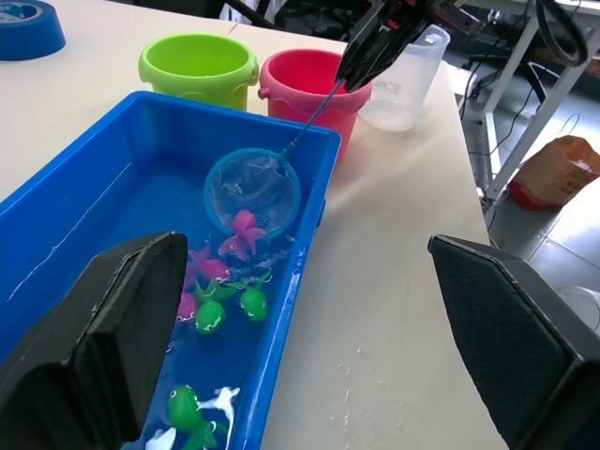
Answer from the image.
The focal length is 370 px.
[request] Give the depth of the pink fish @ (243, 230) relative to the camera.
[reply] about 284 mm
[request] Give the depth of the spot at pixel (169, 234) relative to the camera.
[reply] about 88 mm
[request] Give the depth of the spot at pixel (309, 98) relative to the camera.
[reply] about 303 mm
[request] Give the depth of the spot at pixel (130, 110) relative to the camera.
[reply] about 324 mm
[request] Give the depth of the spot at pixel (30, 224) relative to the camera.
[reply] about 243 mm
